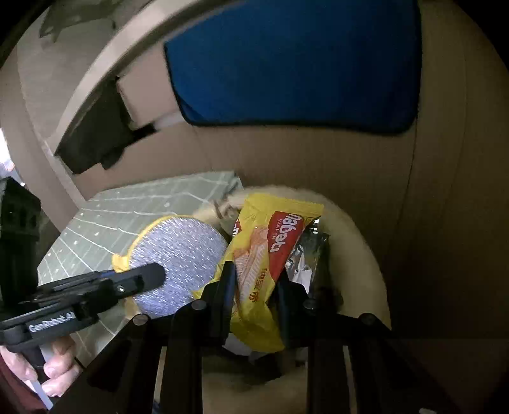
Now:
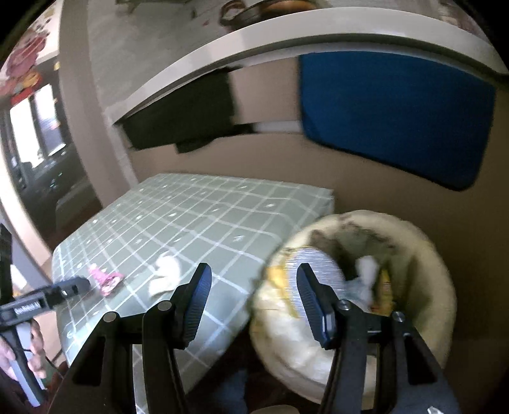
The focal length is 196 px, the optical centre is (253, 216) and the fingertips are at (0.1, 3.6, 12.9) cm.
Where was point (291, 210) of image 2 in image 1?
[185, 204]
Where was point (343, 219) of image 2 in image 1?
[220, 205]
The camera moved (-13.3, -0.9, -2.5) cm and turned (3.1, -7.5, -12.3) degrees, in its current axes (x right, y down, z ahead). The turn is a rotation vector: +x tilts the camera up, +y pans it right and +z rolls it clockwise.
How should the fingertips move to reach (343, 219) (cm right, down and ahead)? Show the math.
In image 1: (220, 205)
Lens distortion: too large to triangulate
Depth by eye ≈ 26.0 cm
Right of the camera ≈ 12.8 cm
Down from the camera ≈ 0.4 cm
From the fingertips = (right, down, depth) - fingertips = (12.8, 0.4, 26.0) - (0.1, 3.6, 12.9) = (12.7, -3.2, 13.1) cm
Would the fingertips close on that exact spot? no
